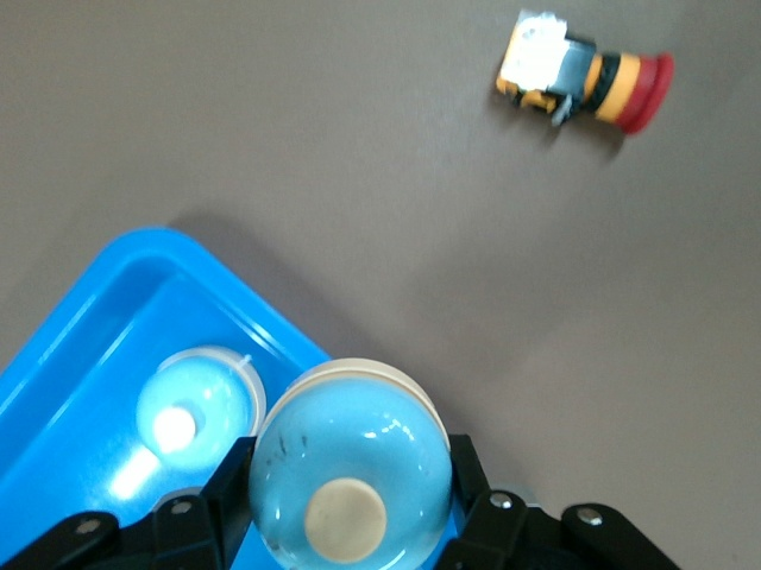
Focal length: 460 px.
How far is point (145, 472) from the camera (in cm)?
26.3
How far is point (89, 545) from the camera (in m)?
0.097
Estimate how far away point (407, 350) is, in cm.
25.7
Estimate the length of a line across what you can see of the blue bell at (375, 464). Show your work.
Real span ≈ 5.5 cm
Edges: (251, 464), (451, 464)
Span in the image = 451 - 251 = 200 px
